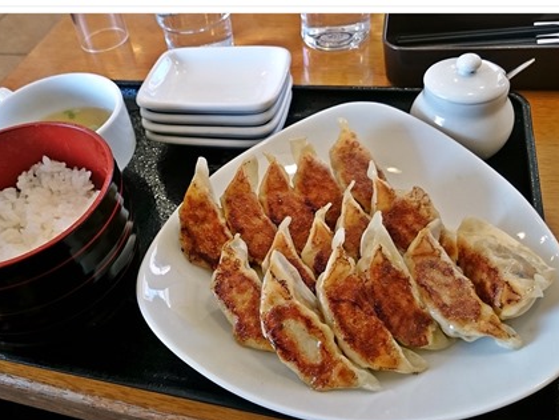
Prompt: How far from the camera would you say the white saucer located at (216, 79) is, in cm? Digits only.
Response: 65.5

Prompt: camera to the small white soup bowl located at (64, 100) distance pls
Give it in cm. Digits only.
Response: 64.2

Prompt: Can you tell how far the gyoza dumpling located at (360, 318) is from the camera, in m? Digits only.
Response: 0.475

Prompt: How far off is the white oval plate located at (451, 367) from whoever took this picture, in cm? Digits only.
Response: 46.4

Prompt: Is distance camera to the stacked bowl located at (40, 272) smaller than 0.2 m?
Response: Nope

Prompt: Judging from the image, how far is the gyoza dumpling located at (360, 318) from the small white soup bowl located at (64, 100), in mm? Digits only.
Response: 281

